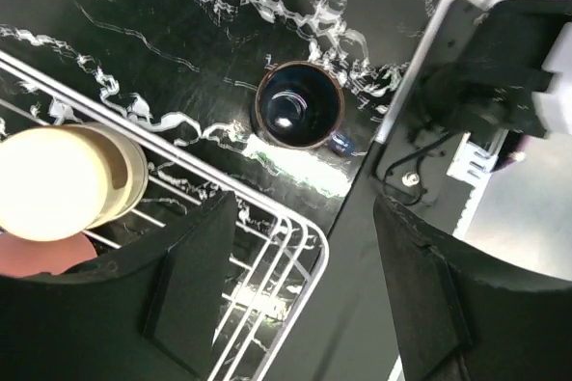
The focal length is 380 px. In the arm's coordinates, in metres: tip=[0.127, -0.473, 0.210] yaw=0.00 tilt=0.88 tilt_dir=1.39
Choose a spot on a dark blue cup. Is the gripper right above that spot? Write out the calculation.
Dark blue cup: at (299, 106)
Going straight down, the gripper lands at: (261, 173)
Offset right in the picture: about 0.033 m
Offset up in the picture: about 0.061 m
Picture right, in the arm's axes = (cos(yaw), sin(yaw)) = (cos(0.00), sin(0.00)) = (1.000, 0.000)
Picture up, in the arm's axes = (-sin(yaw), cos(yaw)) = (0.000, 1.000)
Move = offset right * picture right + offset up * picture up = 0.033 * (1.000, 0.000) + 0.061 * (0.000, 1.000) = (0.033, 0.061) m
Goal = tip + move = (0.127, -0.473) + (0.033, 0.061) = (0.160, -0.412) m
Length of the move = sqrt(0.033^2 + 0.061^2) = 0.069 m
Lined up (within 0.02 m)? 0.069 >= 0.02, so no
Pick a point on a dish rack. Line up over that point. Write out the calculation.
Dish rack: at (247, 306)
Going straight down, the gripper lands at: (261, 173)
Offset right in the picture: about -0.011 m
Offset up in the picture: about -0.122 m
Picture right, in the arm's axes = (cos(yaw), sin(yaw)) = (cos(0.00), sin(0.00)) = (1.000, 0.000)
Picture up, in the arm's axes = (-sin(yaw), cos(yaw)) = (0.000, 1.000)
Move = offset right * picture right + offset up * picture up = -0.011 * (1.000, 0.000) + (-0.122) * (0.000, 1.000) = (-0.011, -0.122) m
Goal = tip + move = (0.127, -0.473) + (-0.011, -0.122) = (0.116, -0.595) m
Length of the move = sqrt((-0.011)^2 + (-0.122)^2) = 0.122 m
Lined up to begin with (within 0.02 m)? 0.122 >= 0.02, so no
